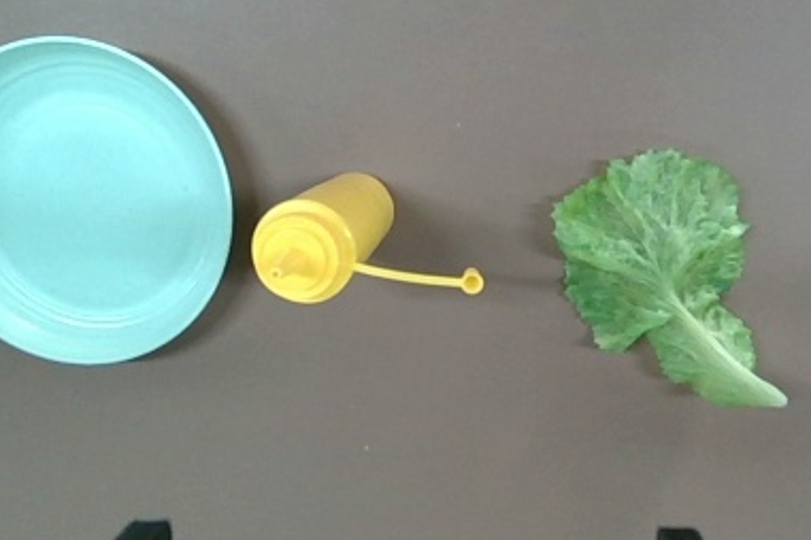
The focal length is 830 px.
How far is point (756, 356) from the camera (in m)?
0.513
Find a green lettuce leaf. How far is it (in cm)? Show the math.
Pixel: (652, 230)
Opposite edges: (634, 159), (684, 383)
Apparent size = √((684 − 634)² + (383 − 159)²) = 230 px
Real size ≈ 13.9 cm
Depth = focal length × real size ÷ apparent size = 830 × 13.9 ÷ 230 = 50.2 cm
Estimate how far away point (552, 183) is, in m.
0.500
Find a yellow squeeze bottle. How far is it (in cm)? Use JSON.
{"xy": [316, 237], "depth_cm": 36.1}
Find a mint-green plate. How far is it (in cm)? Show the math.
Pixel: (71, 179)
Opposite edges: (71, 39), (71, 362)
Apparent size = 362 − 39 = 323 px
Real size ≈ 19.8 cm
Depth = focal length × real size ÷ apparent size = 830 × 19.8 ÷ 323 = 50.9 cm
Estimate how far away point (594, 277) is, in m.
0.499
